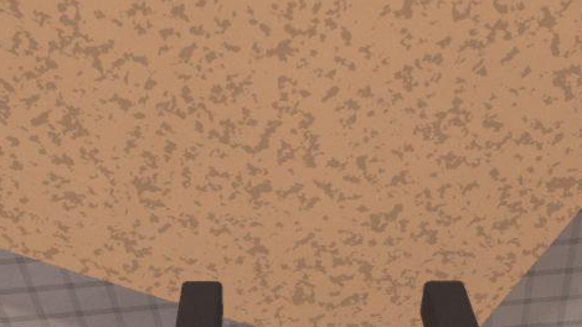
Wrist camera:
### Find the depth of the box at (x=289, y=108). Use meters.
0.197 meters

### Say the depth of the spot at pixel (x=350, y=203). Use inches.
8.5 inches

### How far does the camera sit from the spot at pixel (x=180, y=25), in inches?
7.2 inches

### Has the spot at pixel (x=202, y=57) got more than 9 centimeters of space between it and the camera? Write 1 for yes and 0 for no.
1

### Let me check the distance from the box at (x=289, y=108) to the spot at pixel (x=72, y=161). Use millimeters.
65 millimeters

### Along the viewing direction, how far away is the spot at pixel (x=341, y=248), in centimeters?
22.6 centimeters

